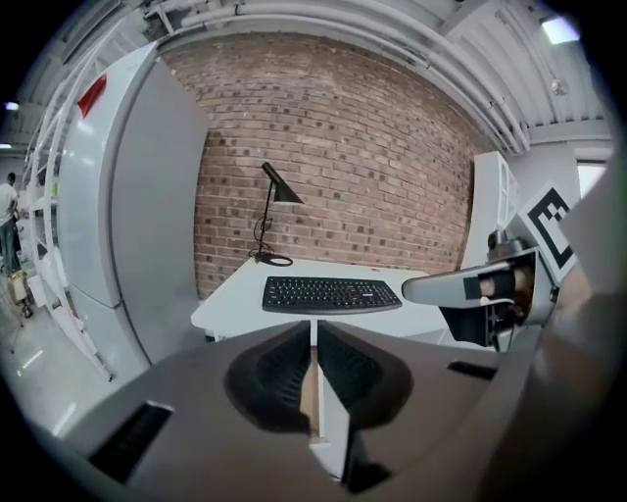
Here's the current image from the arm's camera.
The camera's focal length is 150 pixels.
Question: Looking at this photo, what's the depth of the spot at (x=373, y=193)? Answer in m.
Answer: 0.842 m

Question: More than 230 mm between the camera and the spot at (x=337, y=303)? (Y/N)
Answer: Y

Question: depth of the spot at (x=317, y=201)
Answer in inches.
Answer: 31.8 in

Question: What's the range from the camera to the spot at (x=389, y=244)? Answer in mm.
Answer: 935 mm

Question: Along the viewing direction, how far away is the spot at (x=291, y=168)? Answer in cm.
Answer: 74.4 cm

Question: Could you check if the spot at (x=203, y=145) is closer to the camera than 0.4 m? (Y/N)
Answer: N

